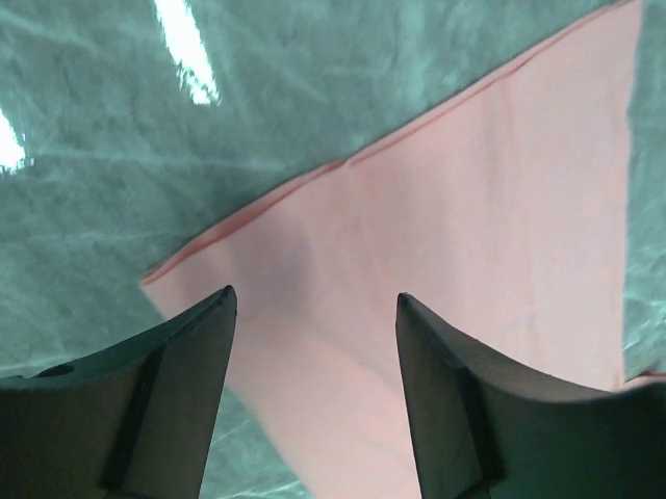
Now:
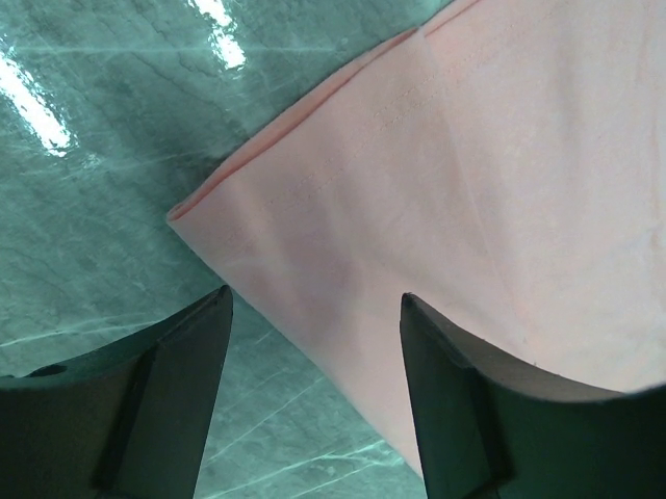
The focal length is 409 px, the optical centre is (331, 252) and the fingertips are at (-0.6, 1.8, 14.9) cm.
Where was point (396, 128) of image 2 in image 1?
[325, 228]
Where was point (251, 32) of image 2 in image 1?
[221, 153]
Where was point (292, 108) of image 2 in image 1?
[248, 207]
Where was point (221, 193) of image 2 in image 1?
[188, 264]
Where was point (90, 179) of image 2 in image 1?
[80, 245]
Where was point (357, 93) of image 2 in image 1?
[297, 201]
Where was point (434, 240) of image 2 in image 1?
[350, 311]
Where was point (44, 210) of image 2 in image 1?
[38, 266]
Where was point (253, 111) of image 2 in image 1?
[218, 206]
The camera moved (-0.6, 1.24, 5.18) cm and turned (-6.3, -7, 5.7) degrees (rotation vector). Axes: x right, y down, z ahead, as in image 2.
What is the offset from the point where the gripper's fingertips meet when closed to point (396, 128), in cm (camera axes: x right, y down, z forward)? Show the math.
In image 1: (325, 228)
Lens distortion: small
With the camera's turn undone = (325, 228) rotated by (6.3, 7, -5.7) degrees = (371, 180)
Parallax in y = 180 - 128 = 52 px
Pixels from centre = 180 - 252 = -72 px
Depth = (focal length × move down - pixels from centre × move ahead) / parallax = (409 × 1.24 - (-72) × 5.18) / 52 = (507.16 - (-372.96)) / 52 = 880.12 / 52 = 16.9 cm
Right of the camera = (x - centre x) × depth / focal length = (396 - 331) × 16.9 / 409 = 2.7 cm
Down from the camera = (y - centre y) × depth / focal length = (128 - 252) × 16.9 / 409 = -5.1 cm
From the fingertips = (right, down, depth) - fingertips = (2.7, -5.1, 16.9) - (-0.6, 1.8, 14.9) = (3.3, -6.9, 2.0) cm
If I closed now, would that point be between the fingertips? no
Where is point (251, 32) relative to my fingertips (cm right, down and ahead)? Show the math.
In image 1: (221, 153)
Lens distortion: small
With the camera's turn undone = (221, 153) rotated by (6.3, 7, -5.7) degrees = (259, 116)
Parallax in y = 116 - 32 = 84 px
Pixels from centre = 116 - 252 = -136 px
Depth = (focal length × move down - pixels from centre × move ahead) / parallax = (409 × 1.24 - (-136) × 5.18) / 84 = (507.16 - (-704.48)) / 84 = 1211.64 / 84 = 14.4 cm
Right of the camera = (x - centre x) × depth / focal length = (251 - 331) × 14.4 / 409 = -2.8 cm
Down from the camera = (y - centre y) × depth / focal length = (32 - 252) × 14.4 / 409 = -7.7 cm
From the fingertips = (right, down, depth) - fingertips = (-2.8, -7.7, 14.4) - (-0.6, 1.8, 14.9) = (-2.2, -9.5, -0.5) cm
If I closed now, would that point be between the fingertips? no
